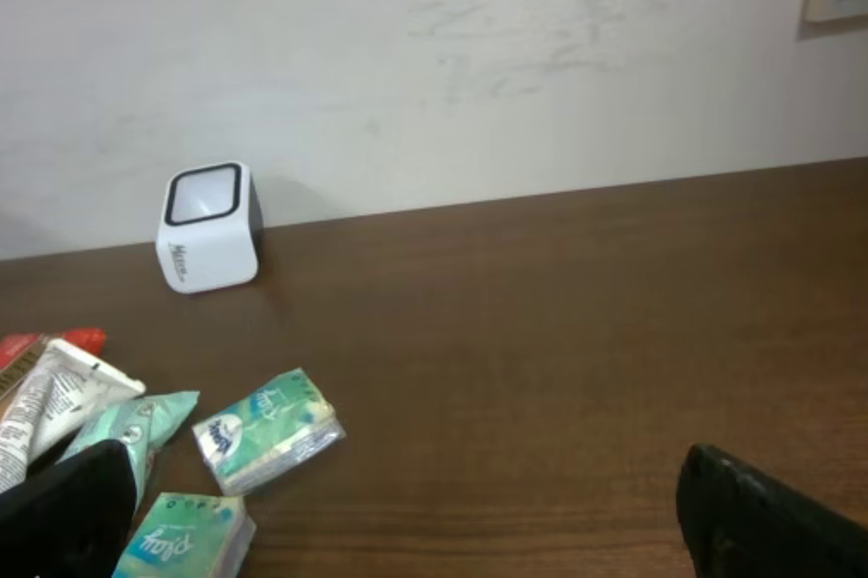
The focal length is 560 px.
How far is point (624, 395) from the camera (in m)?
0.337
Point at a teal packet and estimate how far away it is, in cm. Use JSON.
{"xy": [192, 537], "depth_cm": 26.1}
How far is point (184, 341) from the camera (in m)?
0.475
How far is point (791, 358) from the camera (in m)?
0.341
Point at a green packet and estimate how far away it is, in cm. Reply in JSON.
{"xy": [261, 438], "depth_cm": 31.2}
